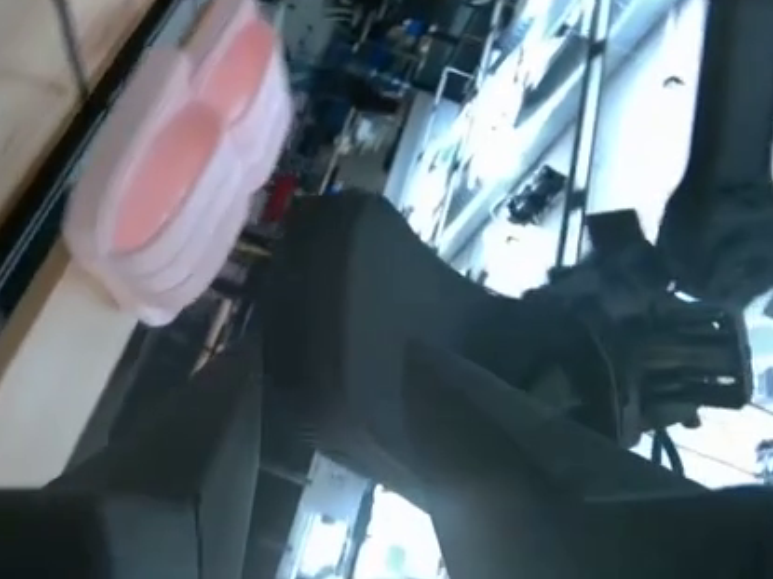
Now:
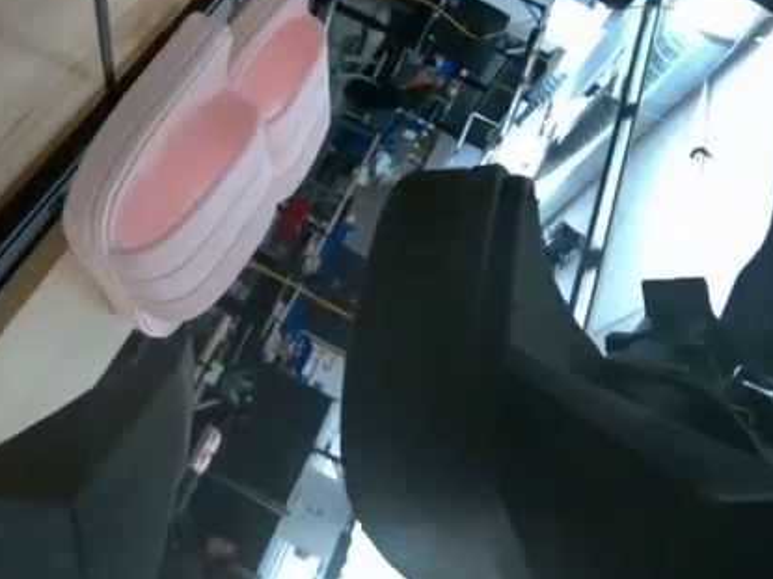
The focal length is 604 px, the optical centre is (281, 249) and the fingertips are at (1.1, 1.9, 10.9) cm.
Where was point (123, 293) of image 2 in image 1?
[126, 290]
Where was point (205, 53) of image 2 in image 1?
[170, 77]
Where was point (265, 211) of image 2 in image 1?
[240, 201]
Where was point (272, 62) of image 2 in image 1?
[230, 71]
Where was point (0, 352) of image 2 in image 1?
[25, 359]
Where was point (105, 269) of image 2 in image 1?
[107, 271]
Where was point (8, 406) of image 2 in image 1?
[38, 403]
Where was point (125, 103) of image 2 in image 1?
[108, 127]
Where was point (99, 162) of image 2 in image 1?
[93, 182]
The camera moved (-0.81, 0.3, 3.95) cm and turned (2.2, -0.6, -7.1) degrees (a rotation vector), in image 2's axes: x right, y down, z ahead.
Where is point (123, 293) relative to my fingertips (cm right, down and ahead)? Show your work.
In image 1: (126, 290)
Lens distortion: small
Corrected for the turn = (126, 290) rotated by (-2.2, 0.6, 7.1) degrees = (127, 294)
Shift in x = 127 − 123 = 4 px, too small to triangulate
Depth ≈ 28.6 cm
Right of the camera = (x − centre x) × depth / focal length = (123 − 281) × 28.6 / 604 = -7.5 cm
Down from the camera = (y − centre y) × depth / focal length = (293 − 249) × 28.6 / 604 = 2.1 cm
From the fingertips = (right, down, depth) − fingertips = (-7.5, 2.1, 28.6) − (1.1, 1.9, 10.9) = (-8.6, 0.2, 17.7) cm
Would the fingertips close on that exact spot? no
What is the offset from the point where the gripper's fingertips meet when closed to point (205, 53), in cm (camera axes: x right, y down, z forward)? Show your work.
In image 1: (170, 77)
Lens distortion: small
Corrected for the turn = (170, 77) rotated by (-2.2, 0.6, 7.1) degrees = (198, 90)
Shift in y = 90 − 53 = 37 px
Pixels from centre = 90 − 249 = -159 px
Depth = (focal length × move down − pixels from centre × move ahead) / shift = (604 × 0.3 − (-159) × 3.95) / 37 = (181.2 − (-628.05)) / 37 = 809.25 / 37 = 21.9 cm
Right of the camera = (x − centre x) × depth / focal length = (205 − 281) × 21.9 / 604 = -2.8 cm
Down from the camera = (y − centre y) × depth / focal length = (53 − 249) × 21.9 / 604 = -7.1 cm
From the fingertips = (right, down, depth) − fingertips = (-2.8, -7.1, 21.9) − (1.1, 1.9, 10.9) = (-3.9, -9.0, 11.0) cm
Would the fingertips close on that exact spot? no
